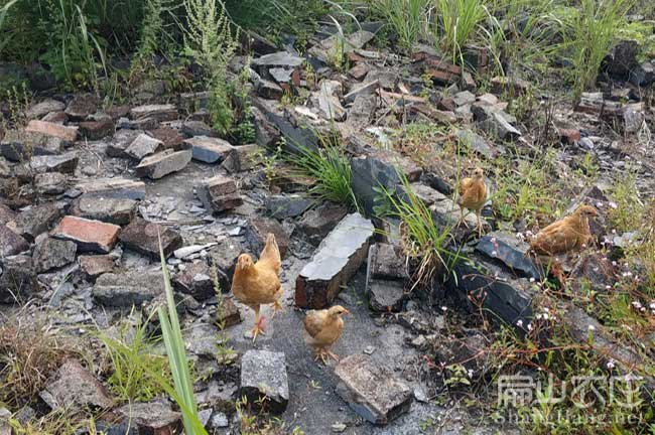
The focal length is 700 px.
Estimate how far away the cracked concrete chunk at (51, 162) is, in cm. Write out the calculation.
Opposite edges: (30, 165), (78, 159)
True size ≈ 33.8 cm
Size in the image = √((78 - 30)² + (165 - 159)²) = 48 px
Depth = focal length × true size / size in the image = 700 × 33.8 / 48 = 492.9 cm
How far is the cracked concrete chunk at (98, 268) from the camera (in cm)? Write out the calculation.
Opposite edges: (79, 267), (114, 267)
True size ≈ 20.1 cm
Size in the image = 114 - 79 = 35 px
Depth = focal length × true size / size in the image = 700 × 20.1 / 35 = 402.0 cm
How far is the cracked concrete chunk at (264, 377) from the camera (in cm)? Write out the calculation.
Opposite edges: (269, 350), (270, 411)
True size ≈ 28.2 cm
Size in the image = √((270 - 269)² + (411 - 350)²) = 61 px
Depth = focal length × true size / size in the image = 700 × 28.2 / 61 = 323.6 cm
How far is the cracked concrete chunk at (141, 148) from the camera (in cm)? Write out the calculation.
Opposite edges: (154, 137), (134, 159)
True size ≈ 21.3 cm
Size in the image = √((154 - 134)² + (159 - 137)²) = 30 px
Depth = focal length × true size / size in the image = 700 × 21.3 / 30 = 497.0 cm
